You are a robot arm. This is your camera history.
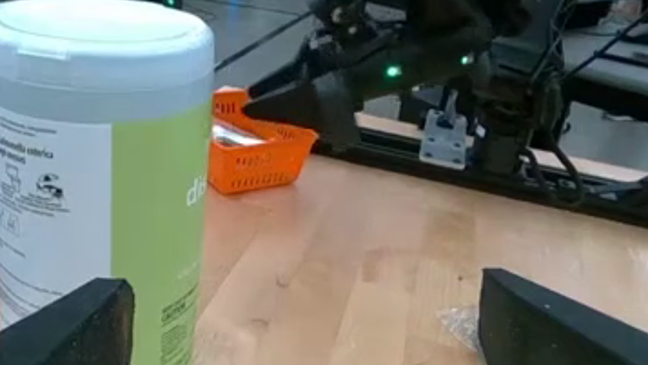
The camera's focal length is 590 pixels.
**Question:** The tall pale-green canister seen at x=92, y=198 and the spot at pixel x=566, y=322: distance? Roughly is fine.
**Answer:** Around 8 inches.

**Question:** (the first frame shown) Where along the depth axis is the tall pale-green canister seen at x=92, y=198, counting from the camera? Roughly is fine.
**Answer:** Close to 9 inches.

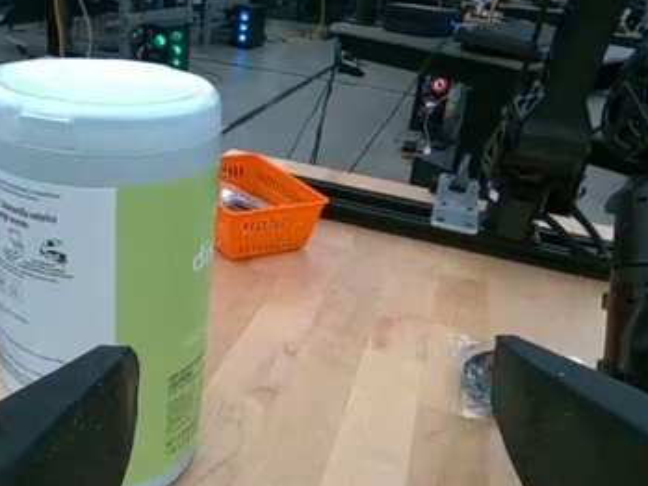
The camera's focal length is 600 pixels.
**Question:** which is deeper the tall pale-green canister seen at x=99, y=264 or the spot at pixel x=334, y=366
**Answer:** The spot at pixel x=334, y=366 is further away.

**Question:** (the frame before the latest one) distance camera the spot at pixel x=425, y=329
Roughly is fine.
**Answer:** The depth is 17 inches.

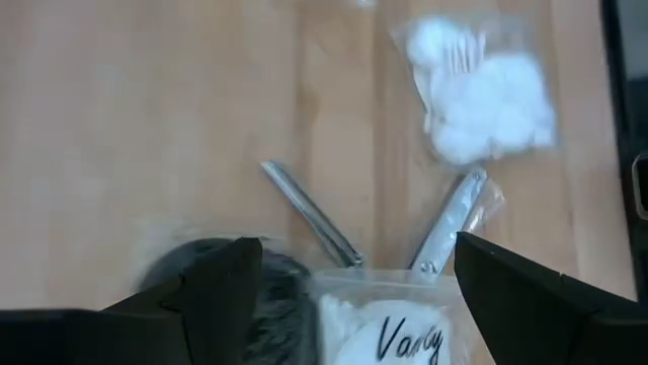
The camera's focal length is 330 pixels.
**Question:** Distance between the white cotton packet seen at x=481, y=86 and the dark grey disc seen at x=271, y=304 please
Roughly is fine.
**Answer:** About 7 inches, straight-line.

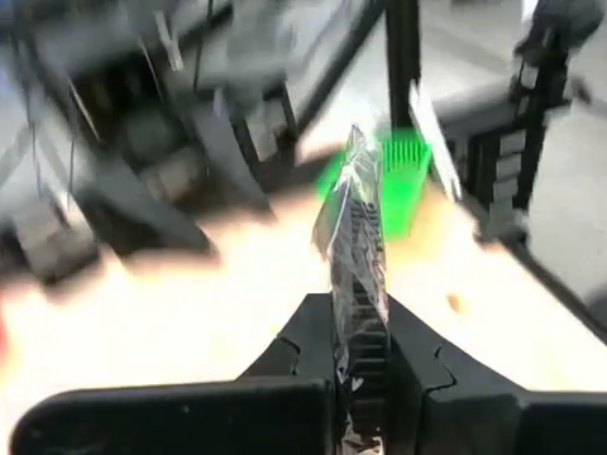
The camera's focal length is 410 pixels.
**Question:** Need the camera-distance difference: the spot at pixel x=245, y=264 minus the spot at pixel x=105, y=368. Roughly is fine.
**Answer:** The spot at pixel x=245, y=264 is 3 inches farther back.

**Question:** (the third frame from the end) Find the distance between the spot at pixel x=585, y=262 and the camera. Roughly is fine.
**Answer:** The depth is 26 inches.

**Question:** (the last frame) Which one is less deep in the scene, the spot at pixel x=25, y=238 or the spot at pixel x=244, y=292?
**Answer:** Should be the spot at pixel x=25, y=238.

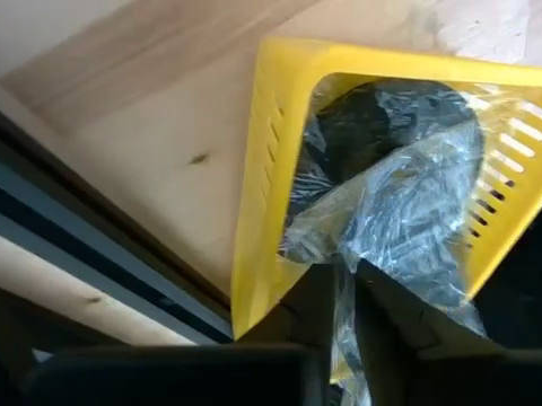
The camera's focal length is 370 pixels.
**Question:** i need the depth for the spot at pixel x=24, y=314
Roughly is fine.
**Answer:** It's roughly 6 inches from the lens.

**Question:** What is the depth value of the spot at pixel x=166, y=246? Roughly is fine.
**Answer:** 7 inches, roughly.

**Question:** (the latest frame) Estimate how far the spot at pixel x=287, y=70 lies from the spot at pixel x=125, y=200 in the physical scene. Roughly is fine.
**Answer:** approx 4 inches

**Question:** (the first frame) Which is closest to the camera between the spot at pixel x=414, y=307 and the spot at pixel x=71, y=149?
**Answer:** The spot at pixel x=71, y=149 is closest.

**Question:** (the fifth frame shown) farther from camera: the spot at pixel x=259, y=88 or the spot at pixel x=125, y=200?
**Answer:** It's the spot at pixel x=125, y=200.

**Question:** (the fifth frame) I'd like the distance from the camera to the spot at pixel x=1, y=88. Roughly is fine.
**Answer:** Looks like 4 inches.

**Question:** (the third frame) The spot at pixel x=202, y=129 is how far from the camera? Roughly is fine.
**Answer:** The spot at pixel x=202, y=129 sits about 7 inches away.

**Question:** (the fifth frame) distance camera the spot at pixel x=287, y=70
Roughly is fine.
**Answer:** About 4 inches.

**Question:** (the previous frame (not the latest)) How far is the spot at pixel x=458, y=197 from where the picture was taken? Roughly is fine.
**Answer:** It's about 20 inches away.

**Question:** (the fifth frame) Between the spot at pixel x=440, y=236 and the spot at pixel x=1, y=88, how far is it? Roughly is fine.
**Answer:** About 6 inches apart.

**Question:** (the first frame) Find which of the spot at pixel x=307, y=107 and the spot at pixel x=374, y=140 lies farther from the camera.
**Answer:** The spot at pixel x=374, y=140 is the more distant one.

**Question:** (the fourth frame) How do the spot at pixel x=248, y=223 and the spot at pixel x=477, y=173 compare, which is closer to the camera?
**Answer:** Looks like the spot at pixel x=248, y=223.

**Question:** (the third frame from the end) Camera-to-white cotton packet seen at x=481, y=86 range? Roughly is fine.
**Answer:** Estimated at 7 inches.

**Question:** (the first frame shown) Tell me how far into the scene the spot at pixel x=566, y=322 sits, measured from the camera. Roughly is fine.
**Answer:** Maybe 3 inches.

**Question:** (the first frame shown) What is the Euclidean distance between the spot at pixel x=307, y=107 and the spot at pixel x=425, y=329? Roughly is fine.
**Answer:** Looks like 8 inches.

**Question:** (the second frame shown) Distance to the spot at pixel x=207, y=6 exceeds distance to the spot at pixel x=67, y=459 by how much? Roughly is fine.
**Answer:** Just about 213 inches.

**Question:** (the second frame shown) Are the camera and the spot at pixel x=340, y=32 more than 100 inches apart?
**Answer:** no

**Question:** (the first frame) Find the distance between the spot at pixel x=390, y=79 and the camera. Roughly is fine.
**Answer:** I'd say 20 inches.

